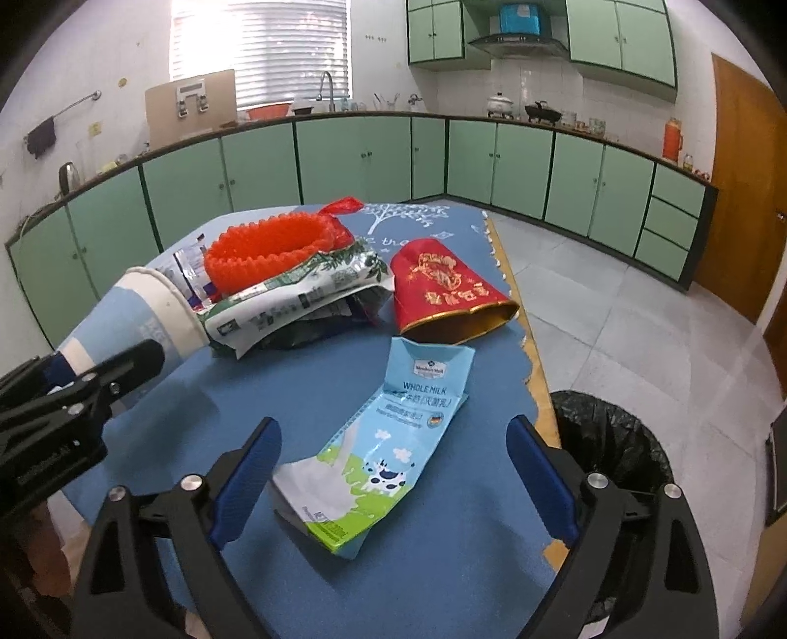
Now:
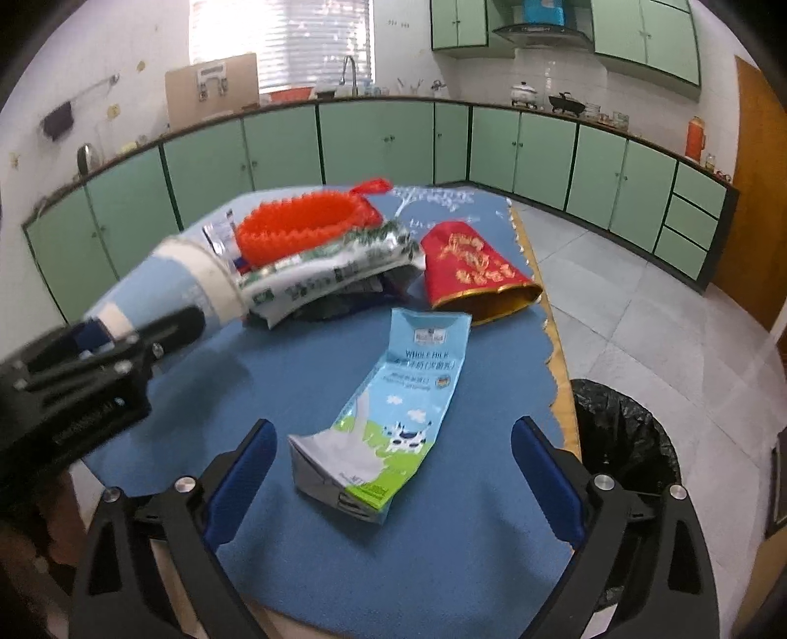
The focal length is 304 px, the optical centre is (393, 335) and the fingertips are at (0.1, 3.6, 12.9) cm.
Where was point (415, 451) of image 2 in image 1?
[391, 494]
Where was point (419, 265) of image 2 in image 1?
[388, 287]
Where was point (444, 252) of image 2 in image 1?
[413, 272]
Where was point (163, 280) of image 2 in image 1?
[122, 313]
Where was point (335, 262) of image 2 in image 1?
[300, 288]
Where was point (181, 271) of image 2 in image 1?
[140, 303]
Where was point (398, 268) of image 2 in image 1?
[366, 290]
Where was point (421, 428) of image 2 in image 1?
[403, 468]
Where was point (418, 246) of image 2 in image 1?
[387, 267]
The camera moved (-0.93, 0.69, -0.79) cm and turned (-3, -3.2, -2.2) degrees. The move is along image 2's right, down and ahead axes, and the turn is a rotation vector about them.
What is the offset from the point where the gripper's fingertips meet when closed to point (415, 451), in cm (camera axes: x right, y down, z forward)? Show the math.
In image 1: (391, 494)
Lens distortion: too large to triangulate
Estimated depth ~ 12.4 cm
Right of the camera ~ 0.9 cm
Down from the camera ~ 5.0 cm
Offset = (right, down, depth) - fingertips = (0.9, 5.0, 12.4) - (0.1, 3.6, 12.9) = (0.8, 1.4, -0.5) cm
Is that point where the fingertips would close? maybe
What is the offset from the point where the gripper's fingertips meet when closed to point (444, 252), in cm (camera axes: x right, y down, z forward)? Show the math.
In image 1: (413, 272)
Lens distortion: too large to triangulate
Estimated depth ~ 21.2 cm
Right of the camera ~ 3.7 cm
Down from the camera ~ -6.0 cm
Offset = (right, down, depth) - fingertips = (3.7, -6.0, 21.2) - (0.1, 3.6, 12.9) = (3.6, -9.6, 8.3) cm
Is that point where the fingertips would close? no
